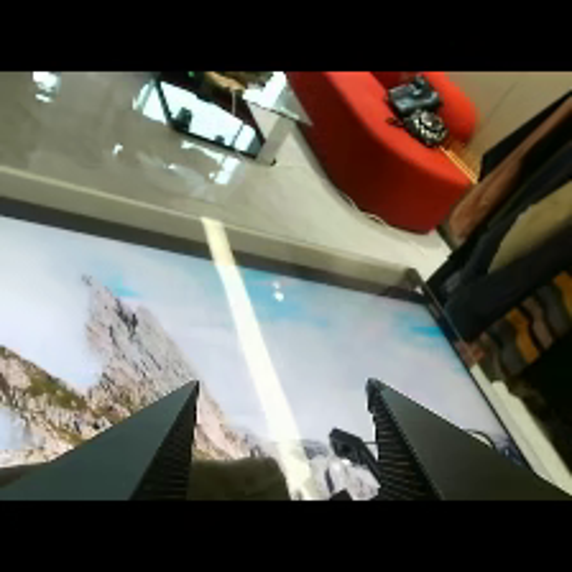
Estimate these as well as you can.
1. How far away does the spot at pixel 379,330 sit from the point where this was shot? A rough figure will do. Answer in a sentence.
The spot at pixel 379,330 lies at roughly 4 feet from the camera.
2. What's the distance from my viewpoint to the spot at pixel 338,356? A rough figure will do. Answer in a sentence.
The z-distance from the camera to the spot at pixel 338,356 is 4 feet.
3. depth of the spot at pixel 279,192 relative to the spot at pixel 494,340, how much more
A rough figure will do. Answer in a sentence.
The spot at pixel 279,192 is more remote from the camera than the spot at pixel 494,340 by 7 feet.
